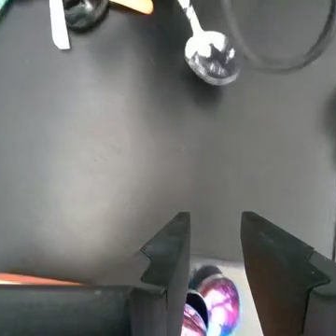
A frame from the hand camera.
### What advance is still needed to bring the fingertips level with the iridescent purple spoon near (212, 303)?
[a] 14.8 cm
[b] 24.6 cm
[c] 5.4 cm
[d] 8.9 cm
d

